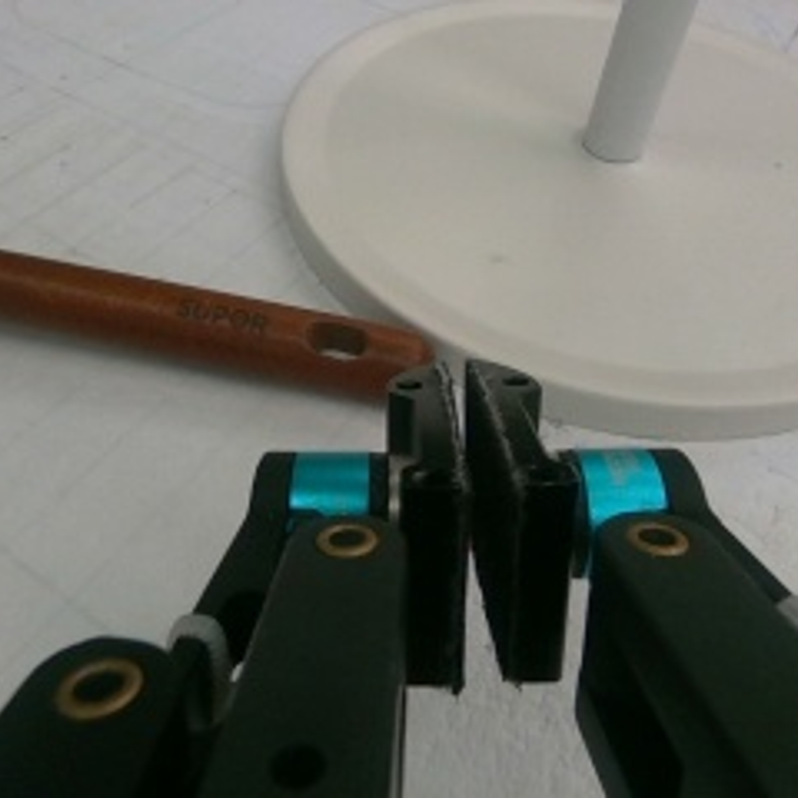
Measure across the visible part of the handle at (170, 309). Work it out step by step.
Real size ≈ 1.6 cm
Edge pixels: (162, 350), (176, 285)
Size in pixels = sqrt((176 - 162)^2 + (350 - 285)^2) = 66 px
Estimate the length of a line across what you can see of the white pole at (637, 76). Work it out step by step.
Real size ≈ 1.7 cm
Edge pixels: (607, 65), (663, 86)
Size in pixels = sqrt((663 - 607)^2 + (86 - 65)^2) = 60 px
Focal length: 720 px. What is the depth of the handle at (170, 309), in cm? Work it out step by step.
Depth = focal length * real size / size in pixels = 720 * 1.6 / 66 = 17.5 cm
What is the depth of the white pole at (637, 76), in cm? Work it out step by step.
Depth = focal length * real size / size in pixels = 720 * 1.7 / 60 = 20.4 cm
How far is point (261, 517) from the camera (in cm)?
8.3
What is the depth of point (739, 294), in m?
0.181
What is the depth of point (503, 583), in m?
0.083
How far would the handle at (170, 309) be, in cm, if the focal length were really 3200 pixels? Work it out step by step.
Depth = focal length * real size / size in pixels = 3200 * 1.6 / 66 = 77.6 cm
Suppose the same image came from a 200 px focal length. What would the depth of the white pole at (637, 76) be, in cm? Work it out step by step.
Depth = focal length * real size / size in pixels = 200 * 1.7 / 60 = 5.7 cm
